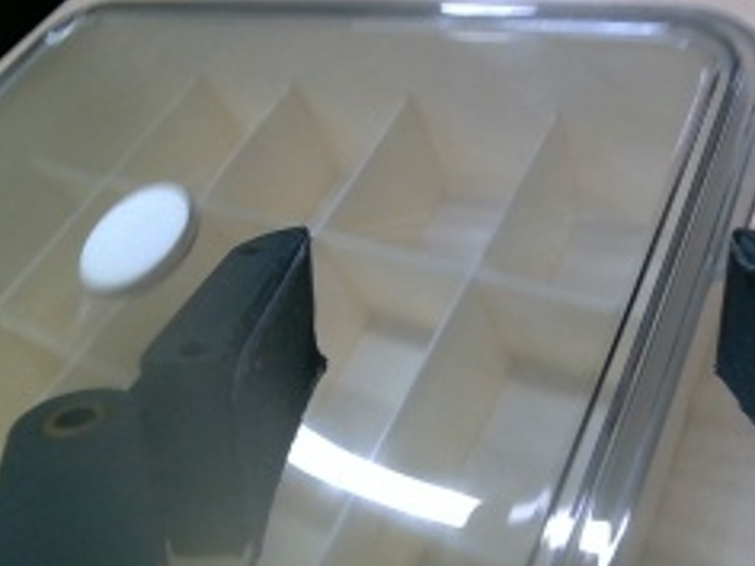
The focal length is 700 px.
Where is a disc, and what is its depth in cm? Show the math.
Position in the image: (132, 238)
Opposite edges: (87, 288), (184, 191)
Span in pixels = √((184 − 87)² + (288 − 191)²) = 137 px
Actual span ≈ 3.6 cm
Distance = focal length × actual span / span in pixels = 700 × 3.6 / 137 = 18.4 cm
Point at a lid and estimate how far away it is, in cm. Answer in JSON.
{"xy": [308, 139], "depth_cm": 28.3}
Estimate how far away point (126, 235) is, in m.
0.191
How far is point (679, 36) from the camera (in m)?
0.175
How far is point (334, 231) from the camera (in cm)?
22.0
